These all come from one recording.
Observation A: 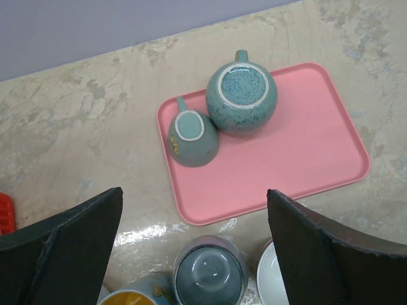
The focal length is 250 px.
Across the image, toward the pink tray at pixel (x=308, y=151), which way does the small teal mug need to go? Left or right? right
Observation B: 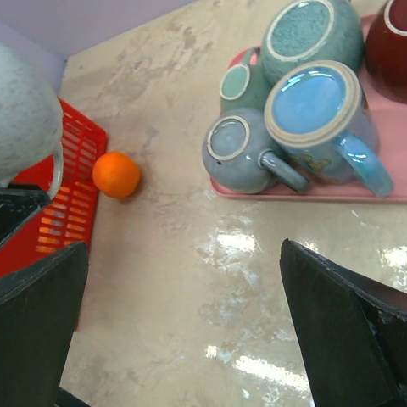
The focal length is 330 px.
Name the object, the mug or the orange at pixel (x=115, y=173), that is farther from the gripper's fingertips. orange
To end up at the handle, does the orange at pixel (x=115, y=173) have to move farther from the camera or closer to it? closer
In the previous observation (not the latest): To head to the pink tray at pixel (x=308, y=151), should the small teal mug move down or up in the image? down
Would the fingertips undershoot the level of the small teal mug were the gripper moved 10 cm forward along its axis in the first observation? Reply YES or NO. YES.
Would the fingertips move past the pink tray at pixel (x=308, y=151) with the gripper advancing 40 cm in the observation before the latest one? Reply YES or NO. YES.
